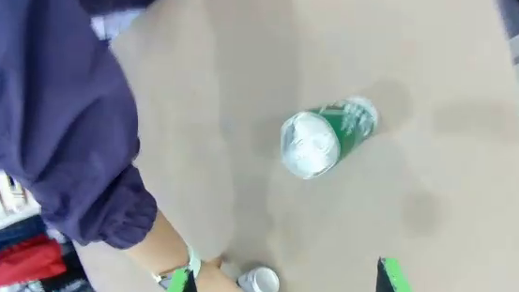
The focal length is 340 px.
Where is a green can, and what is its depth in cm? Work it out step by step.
Position in the image: (319, 136)
Edge pixels: (315, 108), (341, 160)
Apparent size = sqrt((341 - 315)^2 + (160 - 108)^2) = 58 px
Physical size: about 4.5 cm
Depth = focal length * physical size / apparent size = 340 * 4.5 / 58 = 26.4 cm
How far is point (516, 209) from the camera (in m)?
0.31
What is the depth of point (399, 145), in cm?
36.1
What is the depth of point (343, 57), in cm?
36.8
